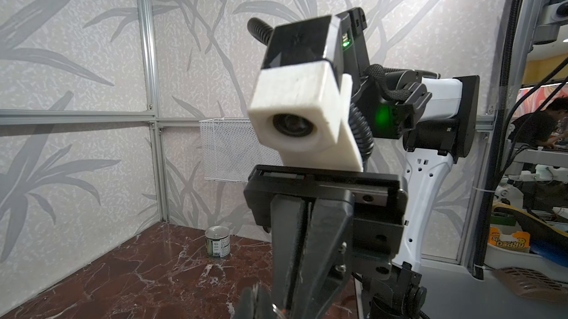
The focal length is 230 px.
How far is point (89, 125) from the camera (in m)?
0.67
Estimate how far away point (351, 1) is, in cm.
61.1
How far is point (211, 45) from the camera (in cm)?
76.3
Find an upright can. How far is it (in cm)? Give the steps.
Location: (218, 246)
Edge pixels: (206, 242), (230, 241)
Size in the image = √((230 − 206)² + (242 − 241)²) = 24 px
Actual size ≈ 7.0 cm
Distance from the camera = focal length × actual size / size in the image = 230 × 7.0 / 24 = 67.1 cm
